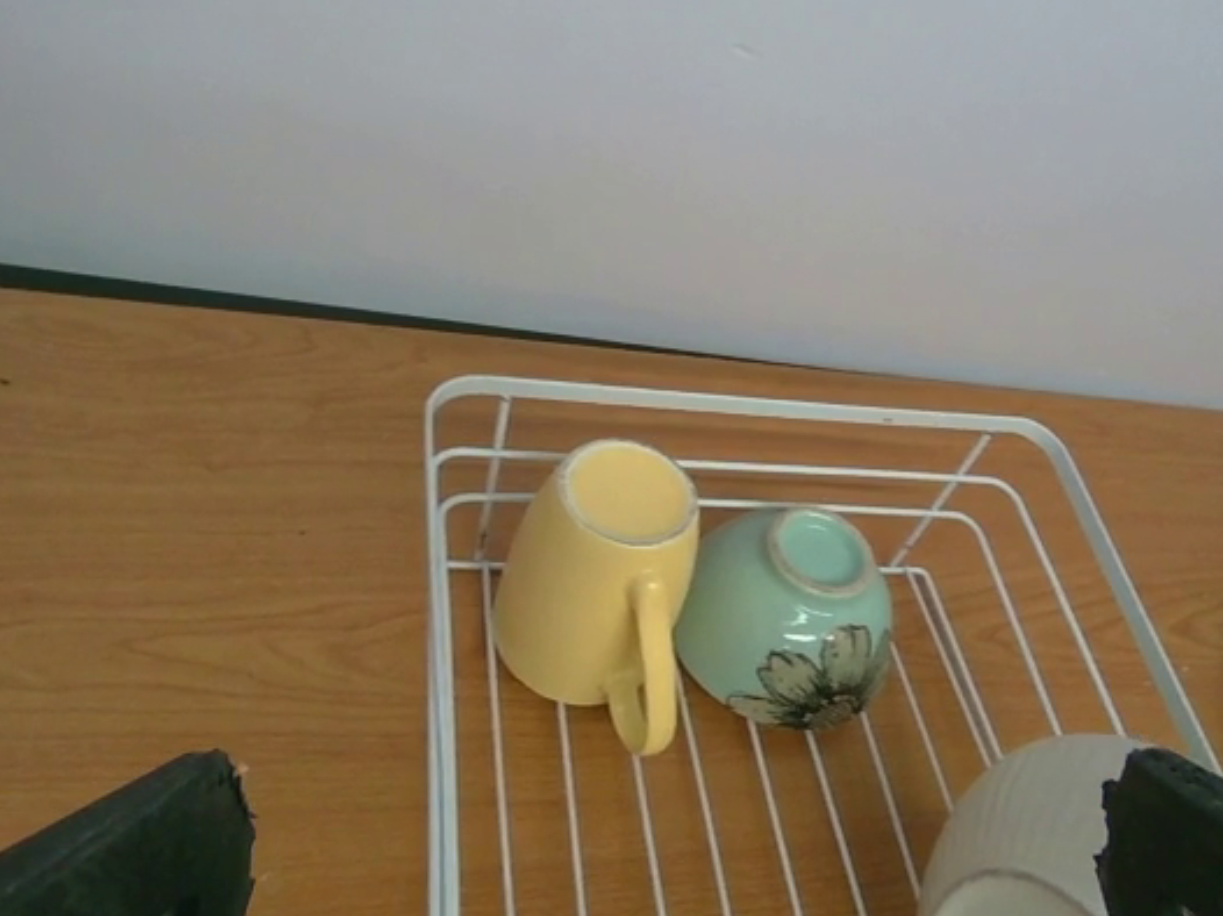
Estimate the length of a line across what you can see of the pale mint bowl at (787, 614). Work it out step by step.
Actual span ~ 10.0 cm
Edges: (783, 510), (783, 724)
Span in pixels = 724 - 510 = 214 px
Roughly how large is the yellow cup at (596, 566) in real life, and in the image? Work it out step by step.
Actual span ~ 11.7 cm
Edges: (580, 702), (612, 441)
Span in pixels = sqrt((612 - 580)**2 + (702 - 441)**2) = 263 px
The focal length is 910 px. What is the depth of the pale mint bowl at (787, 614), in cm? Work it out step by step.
Distance from the camera = focal length * actual span / span in pixels = 910 * 10.0 / 214 = 42.5 cm
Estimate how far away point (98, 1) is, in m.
0.38
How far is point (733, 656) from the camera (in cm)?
41.9
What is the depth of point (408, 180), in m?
0.47
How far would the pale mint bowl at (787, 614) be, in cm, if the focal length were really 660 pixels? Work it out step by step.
Distance from the camera = focal length * actual span / span in pixels = 660 * 10.0 / 214 = 30.8 cm
